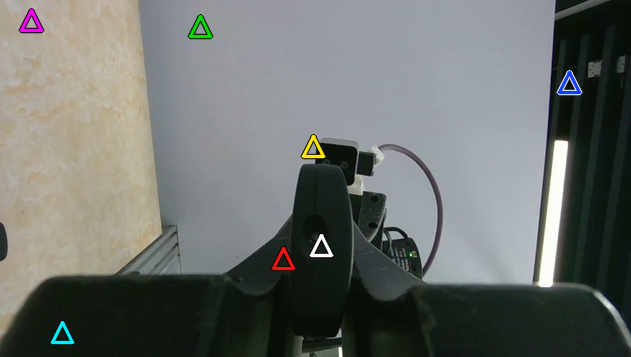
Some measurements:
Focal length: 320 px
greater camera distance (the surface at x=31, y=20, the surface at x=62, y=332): The surface at x=31, y=20.
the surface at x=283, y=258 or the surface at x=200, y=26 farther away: The surface at x=200, y=26.
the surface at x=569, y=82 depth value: 210.4 centimetres.
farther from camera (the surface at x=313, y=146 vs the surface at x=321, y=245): The surface at x=313, y=146.
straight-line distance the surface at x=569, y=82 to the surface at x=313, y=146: 220.9 centimetres.
